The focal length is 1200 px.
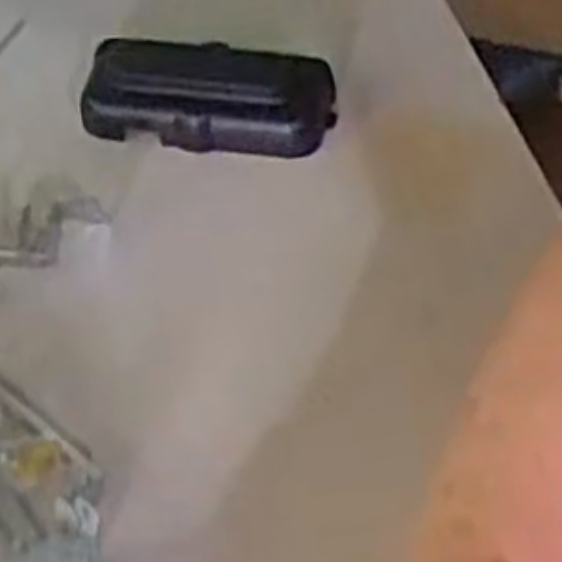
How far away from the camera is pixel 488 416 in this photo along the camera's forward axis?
36.5cm

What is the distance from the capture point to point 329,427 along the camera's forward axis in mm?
427

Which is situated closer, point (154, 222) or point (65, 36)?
point (154, 222)

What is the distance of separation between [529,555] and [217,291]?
0.643ft

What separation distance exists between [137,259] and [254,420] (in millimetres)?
93

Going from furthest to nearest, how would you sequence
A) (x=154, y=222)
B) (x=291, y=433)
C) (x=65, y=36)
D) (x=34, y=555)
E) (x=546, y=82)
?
(x=546, y=82)
(x=65, y=36)
(x=154, y=222)
(x=291, y=433)
(x=34, y=555)

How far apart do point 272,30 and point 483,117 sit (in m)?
0.108

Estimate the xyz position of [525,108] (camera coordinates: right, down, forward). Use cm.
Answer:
(22.7, -16.0, 110.4)

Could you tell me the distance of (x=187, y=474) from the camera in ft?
1.395

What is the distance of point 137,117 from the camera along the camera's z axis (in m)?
0.526

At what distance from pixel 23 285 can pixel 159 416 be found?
8.2cm

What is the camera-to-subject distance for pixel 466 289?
0.466 meters

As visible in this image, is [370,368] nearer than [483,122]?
Yes

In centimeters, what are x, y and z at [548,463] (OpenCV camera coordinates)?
(7.8, 5.3, 34.6)

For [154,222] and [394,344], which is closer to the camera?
[394,344]

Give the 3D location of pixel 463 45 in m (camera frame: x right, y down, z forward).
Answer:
(0.084, -0.109, 0.553)

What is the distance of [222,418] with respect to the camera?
17.34 inches

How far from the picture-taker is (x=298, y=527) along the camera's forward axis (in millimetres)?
401

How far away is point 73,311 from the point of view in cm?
46.9

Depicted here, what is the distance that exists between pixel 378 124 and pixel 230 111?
0.067 metres

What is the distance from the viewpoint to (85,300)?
47.4 centimetres

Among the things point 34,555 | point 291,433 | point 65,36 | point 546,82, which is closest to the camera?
point 34,555
